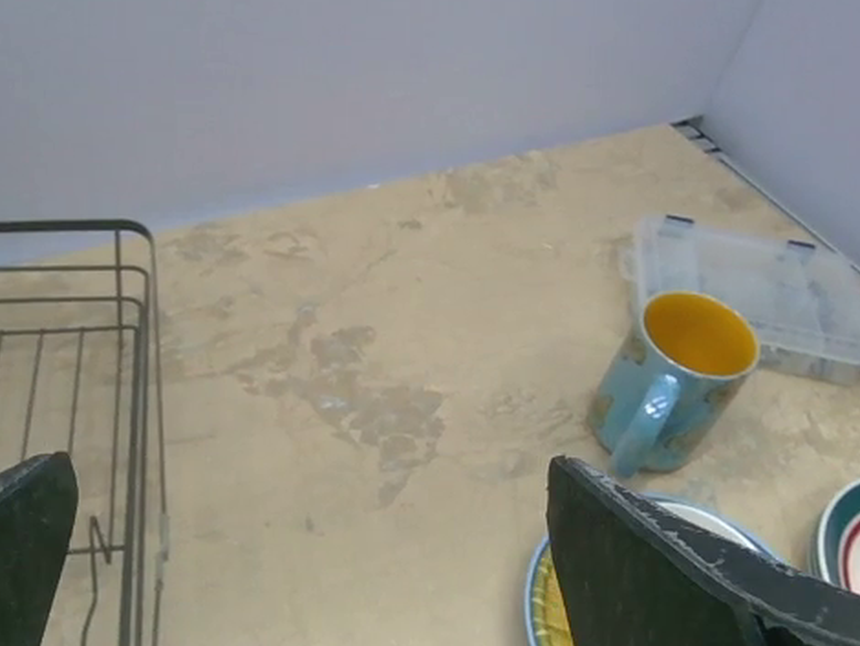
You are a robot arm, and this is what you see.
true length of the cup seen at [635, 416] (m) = 0.14
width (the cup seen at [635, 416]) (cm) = 8
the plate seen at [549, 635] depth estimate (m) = 0.48
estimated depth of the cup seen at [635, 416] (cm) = 52
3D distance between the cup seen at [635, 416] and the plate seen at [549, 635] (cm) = 15
